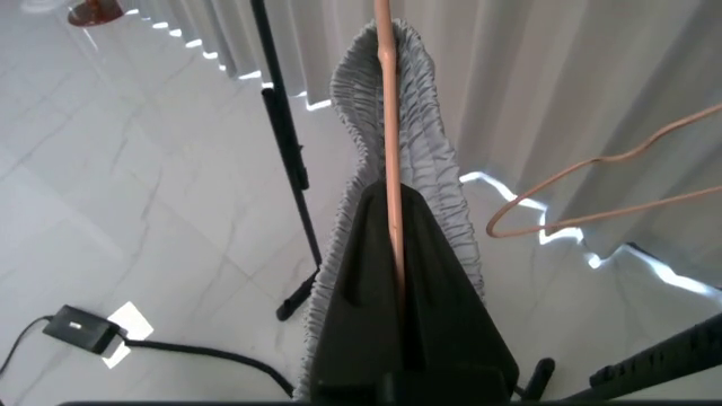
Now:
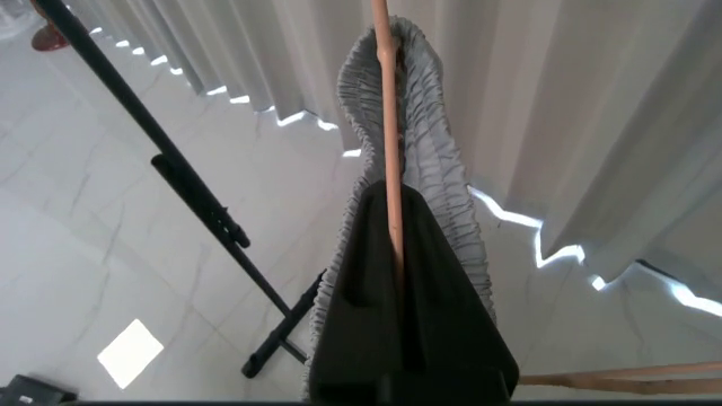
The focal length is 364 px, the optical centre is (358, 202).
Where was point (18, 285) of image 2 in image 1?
[62, 231]
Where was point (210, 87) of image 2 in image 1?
[243, 71]
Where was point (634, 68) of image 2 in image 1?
[638, 65]
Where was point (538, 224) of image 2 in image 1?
[544, 207]
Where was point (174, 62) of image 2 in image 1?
[211, 46]
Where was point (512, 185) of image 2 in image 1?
[524, 171]
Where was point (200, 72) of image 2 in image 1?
[236, 57]
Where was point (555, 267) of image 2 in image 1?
[556, 246]
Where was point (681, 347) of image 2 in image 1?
[662, 317]
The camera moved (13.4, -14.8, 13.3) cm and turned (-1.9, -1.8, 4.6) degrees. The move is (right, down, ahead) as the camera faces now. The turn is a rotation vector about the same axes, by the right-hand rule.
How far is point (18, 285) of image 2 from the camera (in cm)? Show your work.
Same point in image 1: (62, 231)
Lens distortion: too large to triangulate
Depth by eye: about 127.9 cm
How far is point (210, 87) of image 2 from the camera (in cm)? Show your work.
Same point in image 1: (243, 71)
Lens distortion: small
Corrected for the turn = (243, 71) rotated by (1.9, 1.8, -4.6) degrees = (244, 68)
Disparity in x = 244 - 210 = 34 px
Pixels from centre = 244 - 358 = -114 px
Depth = (focal length * move right - pixels from centre * move ahead) / disparity = (364 * 13.4 - (-114) * 13.3) / 34 = (4877.6 - (-1516.2)) / 34 = 6393.8 / 34 = 188.1 cm
